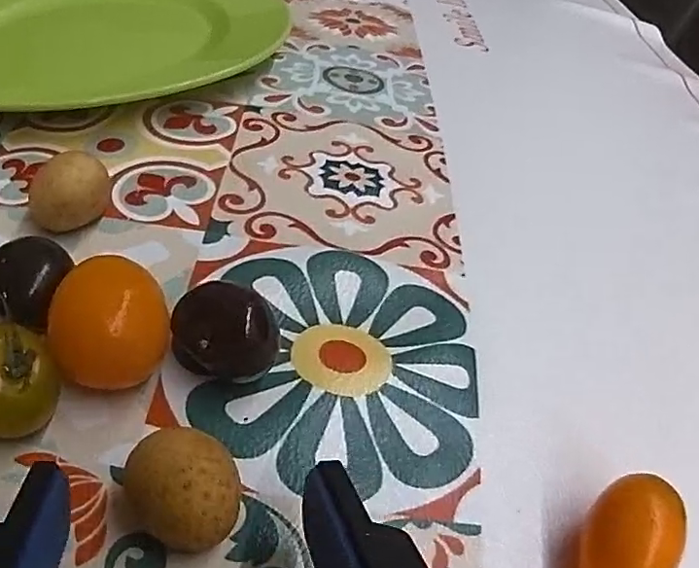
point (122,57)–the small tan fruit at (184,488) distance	0.241m
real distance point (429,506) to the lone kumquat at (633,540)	0.056m
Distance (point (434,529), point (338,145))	0.168m
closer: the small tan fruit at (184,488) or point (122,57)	the small tan fruit at (184,488)
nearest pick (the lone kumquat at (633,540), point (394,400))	the lone kumquat at (633,540)
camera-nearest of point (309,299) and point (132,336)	point (132,336)
